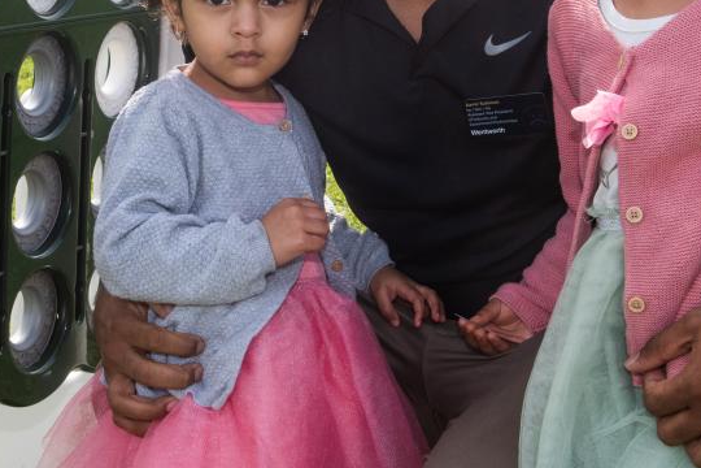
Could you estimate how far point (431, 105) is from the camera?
2340mm

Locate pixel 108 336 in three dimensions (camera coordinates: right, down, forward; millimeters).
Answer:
(-346, 147, 2143)

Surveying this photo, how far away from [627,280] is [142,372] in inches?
26.2

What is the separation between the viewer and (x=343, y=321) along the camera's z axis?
2197 mm

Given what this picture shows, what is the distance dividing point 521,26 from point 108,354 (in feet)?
2.63

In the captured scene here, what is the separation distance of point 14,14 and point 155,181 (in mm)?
496

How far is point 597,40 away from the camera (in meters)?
1.96

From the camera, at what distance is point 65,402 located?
2811 mm

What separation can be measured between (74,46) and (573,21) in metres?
0.94

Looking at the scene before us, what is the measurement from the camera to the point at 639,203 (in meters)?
1.90

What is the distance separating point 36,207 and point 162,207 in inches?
24.3

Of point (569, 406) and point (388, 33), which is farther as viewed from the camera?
point (388, 33)

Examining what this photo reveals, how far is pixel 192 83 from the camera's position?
2.17 meters

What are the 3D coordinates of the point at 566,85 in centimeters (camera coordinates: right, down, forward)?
(29, -20, 208)

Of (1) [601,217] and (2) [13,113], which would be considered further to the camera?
(2) [13,113]

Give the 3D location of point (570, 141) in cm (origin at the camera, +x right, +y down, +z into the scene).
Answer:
(30, -13, 209)

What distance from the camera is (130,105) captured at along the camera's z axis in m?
2.18

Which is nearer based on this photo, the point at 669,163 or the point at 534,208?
the point at 669,163

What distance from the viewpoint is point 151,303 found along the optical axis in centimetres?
215

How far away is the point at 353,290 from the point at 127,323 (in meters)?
0.40

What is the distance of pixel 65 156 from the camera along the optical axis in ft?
8.48
